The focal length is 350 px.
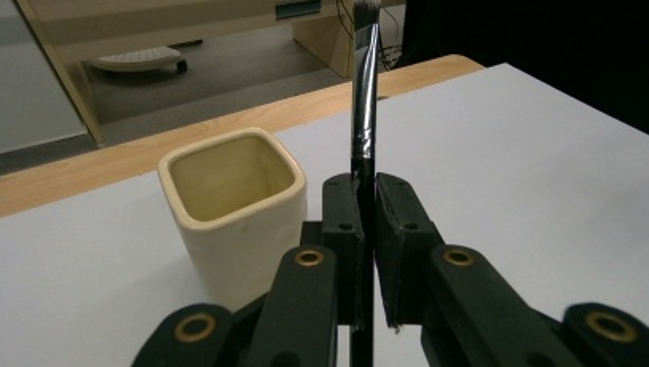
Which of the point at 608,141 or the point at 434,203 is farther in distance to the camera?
the point at 608,141

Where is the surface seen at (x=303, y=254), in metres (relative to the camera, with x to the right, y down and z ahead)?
(-0.004, 0.015, 0.073)

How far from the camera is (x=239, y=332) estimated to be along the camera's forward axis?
0.063 m

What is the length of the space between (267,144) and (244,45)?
1990 mm

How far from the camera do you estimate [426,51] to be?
1464 mm

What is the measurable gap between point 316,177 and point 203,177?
0.143m

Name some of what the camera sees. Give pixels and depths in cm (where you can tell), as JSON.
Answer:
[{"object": "cream square cup", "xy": [230, 208]}, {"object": "thin black make-up brush", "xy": [362, 112], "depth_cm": 9.7}]

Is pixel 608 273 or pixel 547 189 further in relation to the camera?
pixel 547 189

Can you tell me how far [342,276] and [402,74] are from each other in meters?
0.576

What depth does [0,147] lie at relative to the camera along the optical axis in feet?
3.866

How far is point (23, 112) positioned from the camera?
1142 mm

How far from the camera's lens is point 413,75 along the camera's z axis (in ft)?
1.956

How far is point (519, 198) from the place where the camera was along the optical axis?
1.191 feet

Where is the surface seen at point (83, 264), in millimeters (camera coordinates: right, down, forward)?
(-204, 68, 293)

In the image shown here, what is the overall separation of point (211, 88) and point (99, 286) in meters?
1.540

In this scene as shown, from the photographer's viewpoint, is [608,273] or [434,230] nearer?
[434,230]

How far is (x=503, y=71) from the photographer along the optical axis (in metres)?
0.575

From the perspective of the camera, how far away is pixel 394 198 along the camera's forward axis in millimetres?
90
